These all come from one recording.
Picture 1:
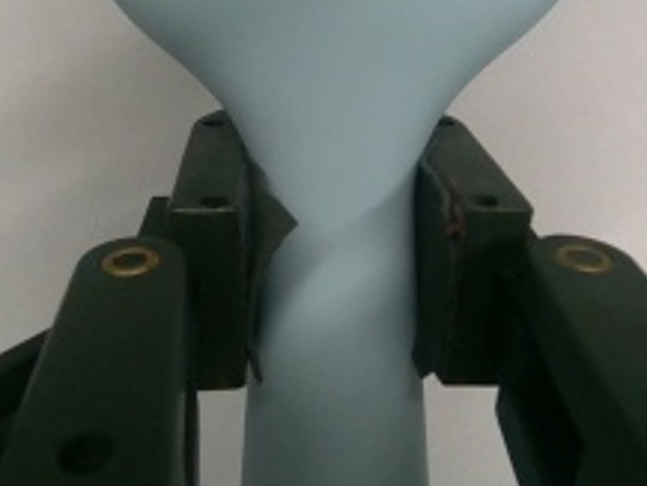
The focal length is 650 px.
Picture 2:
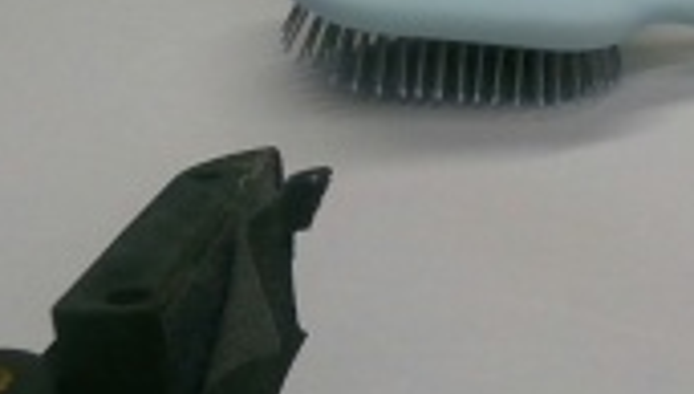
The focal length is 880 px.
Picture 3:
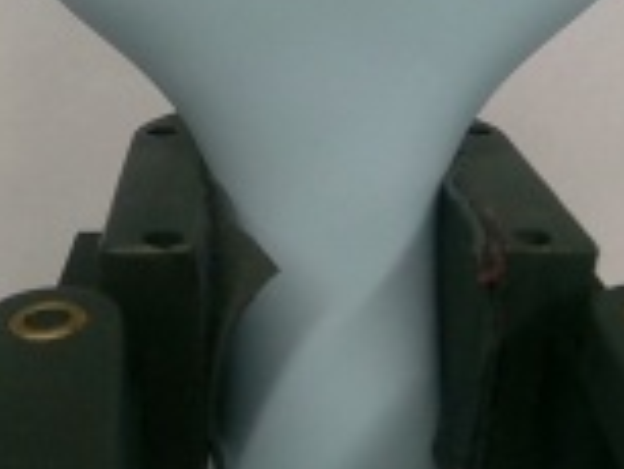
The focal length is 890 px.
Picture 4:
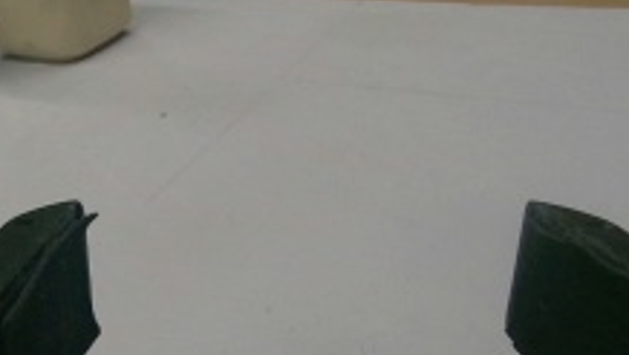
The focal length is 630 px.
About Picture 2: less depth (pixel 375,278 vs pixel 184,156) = Pixel 375,278
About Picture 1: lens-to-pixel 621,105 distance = 6.7 in
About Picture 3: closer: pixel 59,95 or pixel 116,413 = Pixel 116,413
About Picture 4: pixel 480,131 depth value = 11.7 in
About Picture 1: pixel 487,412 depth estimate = 6.1 in
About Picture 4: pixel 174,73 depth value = 14.9 in
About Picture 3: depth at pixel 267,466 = 3.3 in
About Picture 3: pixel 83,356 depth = 2.7 in
